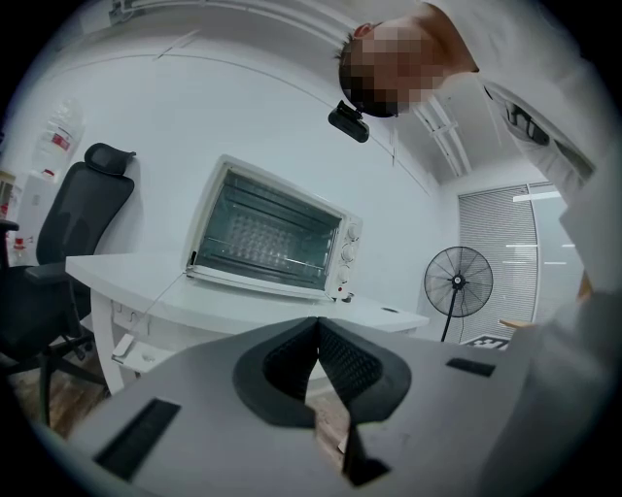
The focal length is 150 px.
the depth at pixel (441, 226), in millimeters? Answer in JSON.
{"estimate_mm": 1701}

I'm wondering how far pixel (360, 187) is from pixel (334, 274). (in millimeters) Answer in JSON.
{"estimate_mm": 894}

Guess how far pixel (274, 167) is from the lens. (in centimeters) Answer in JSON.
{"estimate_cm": 76.2}

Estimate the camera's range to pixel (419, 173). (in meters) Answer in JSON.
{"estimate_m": 1.528}

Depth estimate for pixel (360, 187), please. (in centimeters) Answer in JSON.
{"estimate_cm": 104.2}

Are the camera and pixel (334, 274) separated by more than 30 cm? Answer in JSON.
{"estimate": true}

